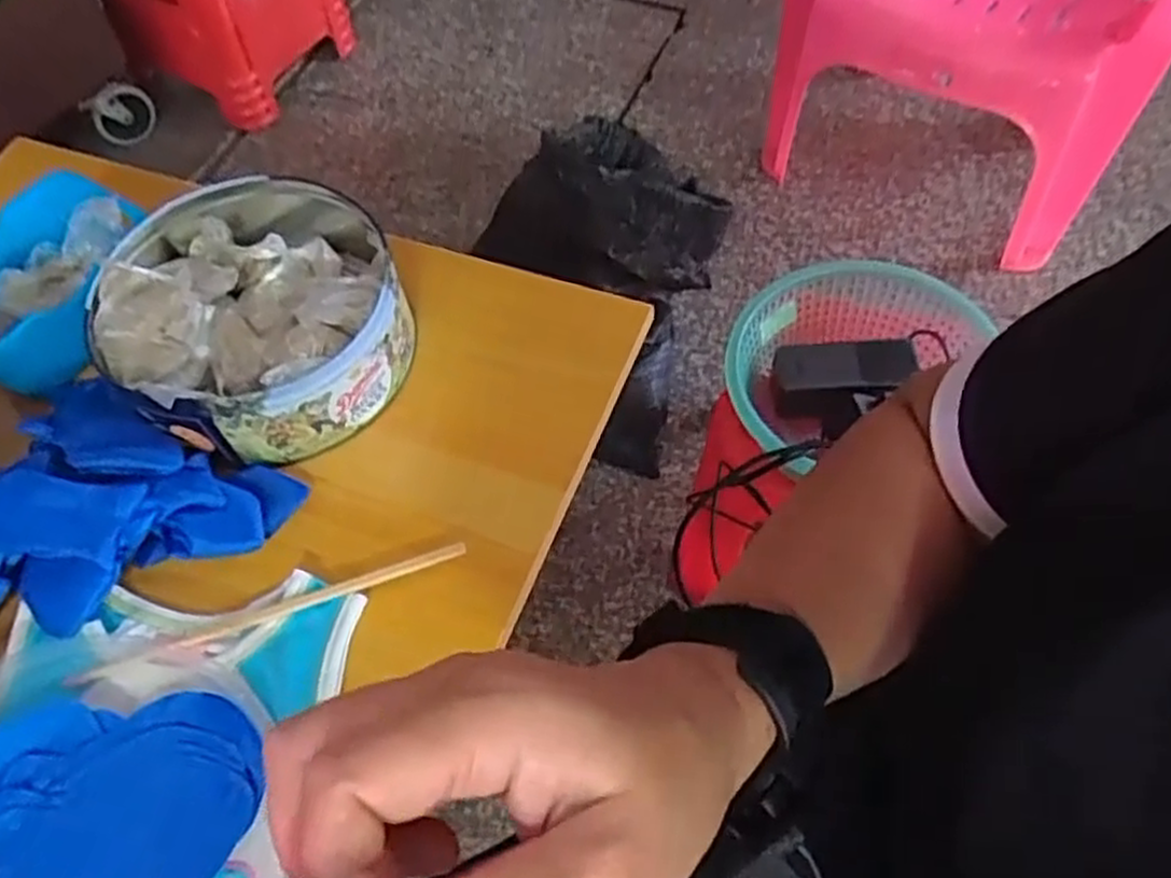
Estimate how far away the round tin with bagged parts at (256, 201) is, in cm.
56.8
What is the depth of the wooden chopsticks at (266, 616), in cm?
48.5
